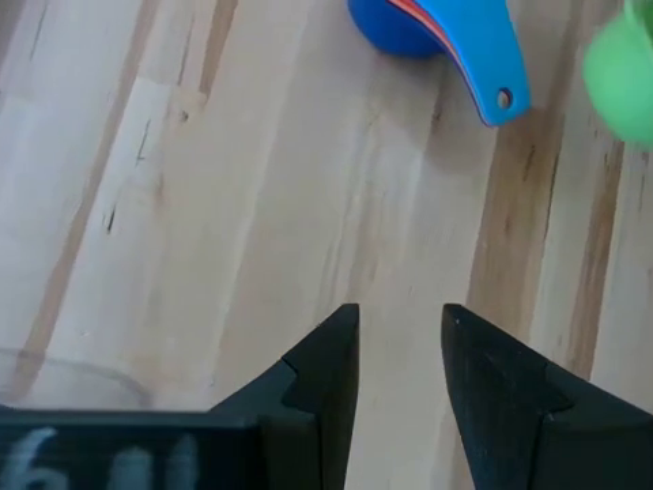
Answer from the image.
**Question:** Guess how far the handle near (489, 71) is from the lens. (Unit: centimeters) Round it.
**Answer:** Close to 22 cm.

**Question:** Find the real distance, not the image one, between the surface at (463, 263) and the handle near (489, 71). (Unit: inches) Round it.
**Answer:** Roughly 4 in.

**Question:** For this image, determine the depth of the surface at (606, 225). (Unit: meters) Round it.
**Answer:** Looks like 0.27 m.

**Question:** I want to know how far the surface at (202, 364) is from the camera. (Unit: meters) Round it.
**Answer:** The depth is 0.25 m.

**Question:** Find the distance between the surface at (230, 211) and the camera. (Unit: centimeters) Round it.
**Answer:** I'd estimate 26 cm.

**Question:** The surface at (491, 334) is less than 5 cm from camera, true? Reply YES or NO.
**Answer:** NO.

